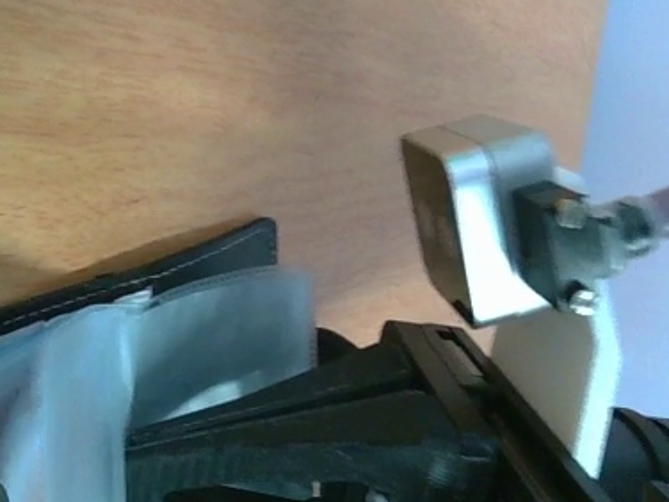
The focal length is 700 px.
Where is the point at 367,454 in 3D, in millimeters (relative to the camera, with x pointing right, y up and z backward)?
(7, -43, -147)

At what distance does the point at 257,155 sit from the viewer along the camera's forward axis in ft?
0.671

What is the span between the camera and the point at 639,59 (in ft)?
2.215

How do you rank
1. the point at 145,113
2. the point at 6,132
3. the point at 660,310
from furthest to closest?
the point at 660,310, the point at 145,113, the point at 6,132

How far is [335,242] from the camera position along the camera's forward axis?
0.258 m

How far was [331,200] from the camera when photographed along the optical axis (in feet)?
0.819

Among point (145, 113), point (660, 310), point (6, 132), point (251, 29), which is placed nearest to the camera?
point (6, 132)

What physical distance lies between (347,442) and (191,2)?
0.110m

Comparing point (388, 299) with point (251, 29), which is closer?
point (251, 29)

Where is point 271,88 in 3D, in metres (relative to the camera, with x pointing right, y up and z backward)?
(-0.019, 0.048, -0.206)

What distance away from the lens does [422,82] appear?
30.4 cm

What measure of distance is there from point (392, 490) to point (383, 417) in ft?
0.052

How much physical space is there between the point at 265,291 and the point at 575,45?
0.461 m

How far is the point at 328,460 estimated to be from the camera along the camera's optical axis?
0.148 m

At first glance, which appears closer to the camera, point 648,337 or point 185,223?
point 185,223

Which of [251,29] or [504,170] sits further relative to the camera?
[251,29]

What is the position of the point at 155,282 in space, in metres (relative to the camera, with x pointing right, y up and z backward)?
(-0.043, -0.008, -0.168)

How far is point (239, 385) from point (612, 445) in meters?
0.097

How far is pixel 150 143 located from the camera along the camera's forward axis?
16.5cm

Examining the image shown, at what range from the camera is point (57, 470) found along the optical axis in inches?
5.30

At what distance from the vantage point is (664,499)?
0.086m

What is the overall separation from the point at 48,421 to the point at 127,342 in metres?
0.029

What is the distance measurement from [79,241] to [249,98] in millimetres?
69
